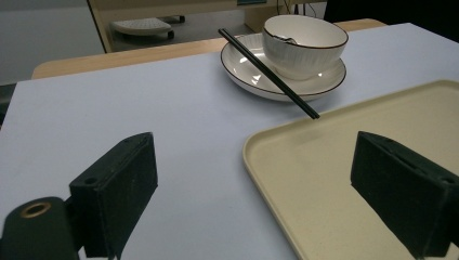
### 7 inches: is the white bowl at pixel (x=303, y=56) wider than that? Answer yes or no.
no

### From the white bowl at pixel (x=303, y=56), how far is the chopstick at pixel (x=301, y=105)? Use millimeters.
about 71 millimeters

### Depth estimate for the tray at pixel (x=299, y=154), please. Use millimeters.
about 252 millimeters

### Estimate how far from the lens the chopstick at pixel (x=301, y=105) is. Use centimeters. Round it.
about 26 centimeters

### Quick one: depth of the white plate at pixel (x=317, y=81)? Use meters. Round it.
about 0.34 meters

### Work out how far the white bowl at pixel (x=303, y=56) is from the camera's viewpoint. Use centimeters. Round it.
about 29 centimeters

